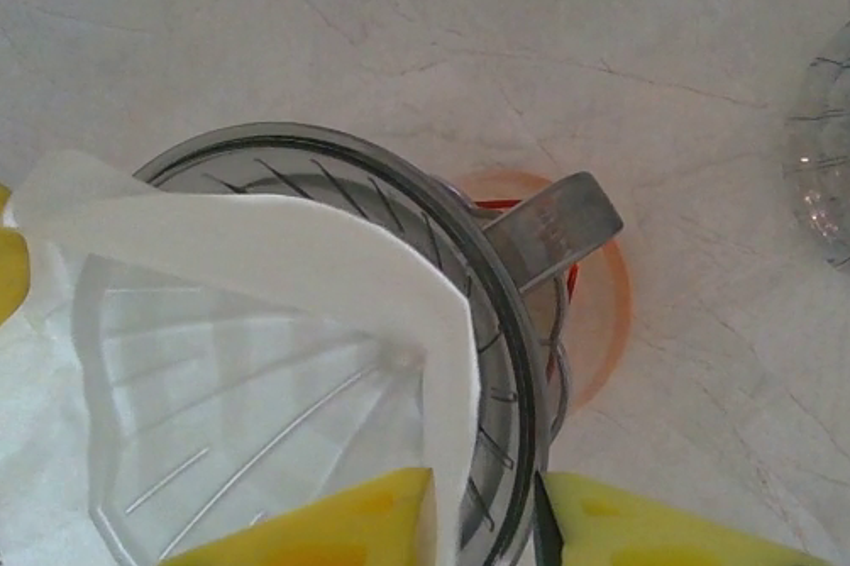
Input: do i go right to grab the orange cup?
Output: Yes.
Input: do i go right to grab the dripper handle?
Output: Yes.
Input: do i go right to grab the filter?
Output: No.
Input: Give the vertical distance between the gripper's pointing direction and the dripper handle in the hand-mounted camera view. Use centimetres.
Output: 2.4 cm up.
